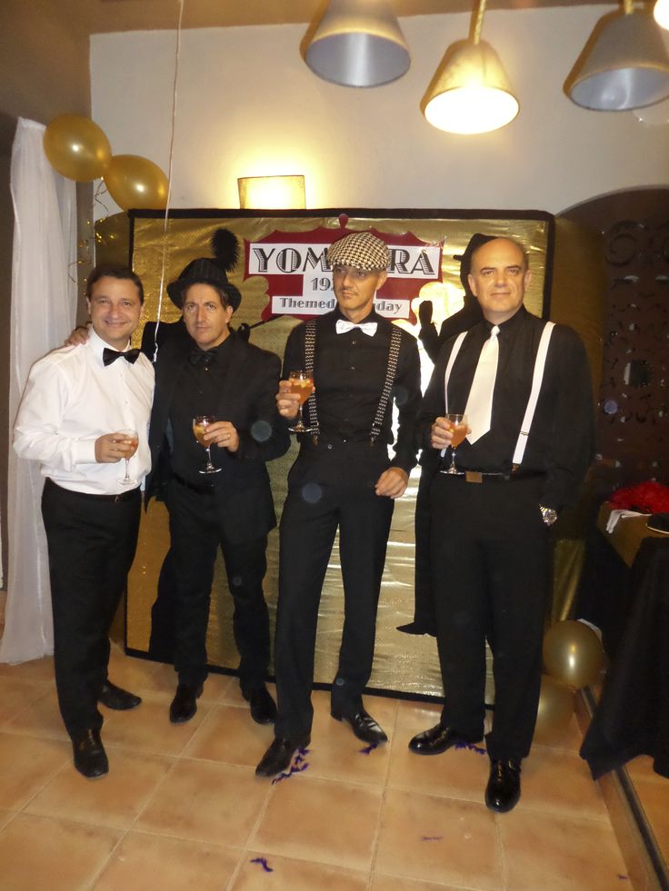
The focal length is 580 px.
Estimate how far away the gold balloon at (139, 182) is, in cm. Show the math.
Edge pixels: (103, 181), (168, 181)
Physical size ≈ 34.3 cm
Size in the image = 168 - 103 = 65 px
Distance from the camera = focal length * physical size / size in the image = 580 * 34.3 / 65 = 306.1 cm
